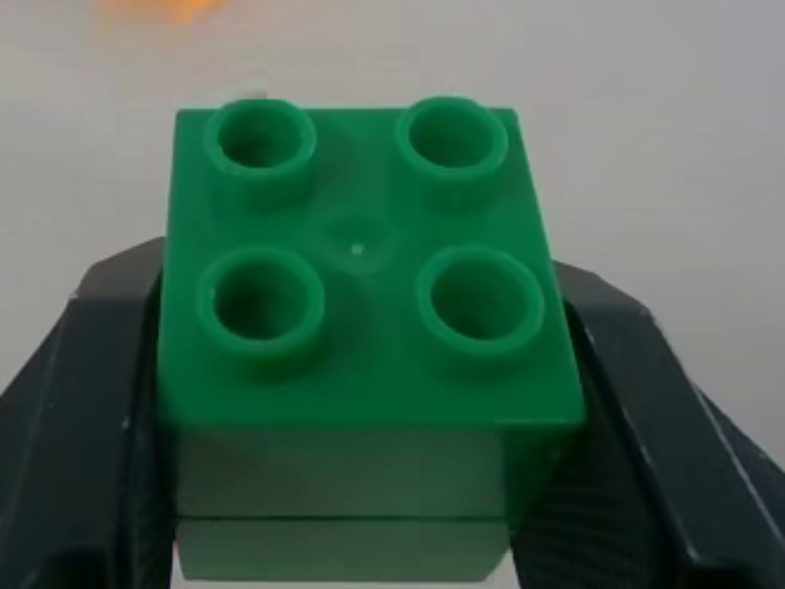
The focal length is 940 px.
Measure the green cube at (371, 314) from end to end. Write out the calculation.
Physical size ~ 4.2 cm
Edges: (371, 109), (371, 575)
Size in the image = 575 - 109 = 466 px
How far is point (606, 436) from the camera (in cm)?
6.6
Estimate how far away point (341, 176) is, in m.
0.080
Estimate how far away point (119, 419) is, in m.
0.064
